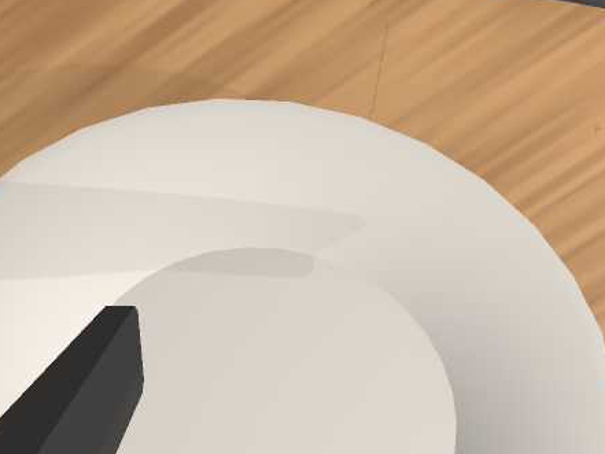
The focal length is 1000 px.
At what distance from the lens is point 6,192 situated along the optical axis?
19.0 centimetres

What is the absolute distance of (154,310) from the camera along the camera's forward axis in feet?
0.681

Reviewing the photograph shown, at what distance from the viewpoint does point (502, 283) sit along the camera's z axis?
189 millimetres

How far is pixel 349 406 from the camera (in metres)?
0.210

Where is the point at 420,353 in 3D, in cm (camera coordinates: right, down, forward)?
(2.4, 2.6, 20.5)

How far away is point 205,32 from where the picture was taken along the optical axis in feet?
0.633

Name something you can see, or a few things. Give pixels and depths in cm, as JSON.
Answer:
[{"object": "plate", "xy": [270, 331], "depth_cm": 20.7}]

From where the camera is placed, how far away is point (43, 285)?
0.659 feet

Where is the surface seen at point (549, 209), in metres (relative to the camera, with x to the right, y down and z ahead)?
(0.050, -0.004, 0.197)

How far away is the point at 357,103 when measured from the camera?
0.194m

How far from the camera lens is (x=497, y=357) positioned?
0.197 m
